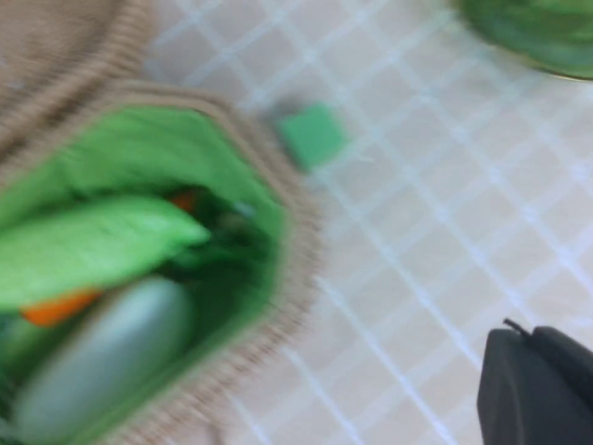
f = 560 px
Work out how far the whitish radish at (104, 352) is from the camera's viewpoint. 33.2 centimeters
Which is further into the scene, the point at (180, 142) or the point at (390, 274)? the point at (390, 274)
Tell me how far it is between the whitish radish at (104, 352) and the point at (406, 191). 23.1 centimeters
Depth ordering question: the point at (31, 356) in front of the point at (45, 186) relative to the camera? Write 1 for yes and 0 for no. 0
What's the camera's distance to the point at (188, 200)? 35.1 centimeters
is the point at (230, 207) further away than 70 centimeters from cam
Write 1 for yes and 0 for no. 0
